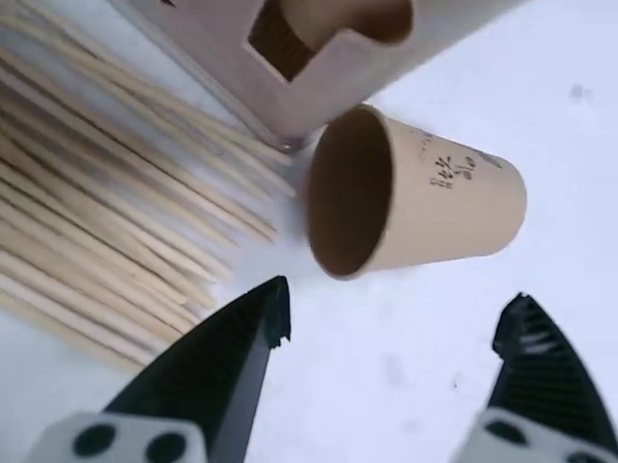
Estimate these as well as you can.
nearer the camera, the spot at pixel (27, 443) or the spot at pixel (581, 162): the spot at pixel (27, 443)
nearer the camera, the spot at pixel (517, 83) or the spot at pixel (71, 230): the spot at pixel (71, 230)
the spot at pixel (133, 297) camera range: 19.4 cm
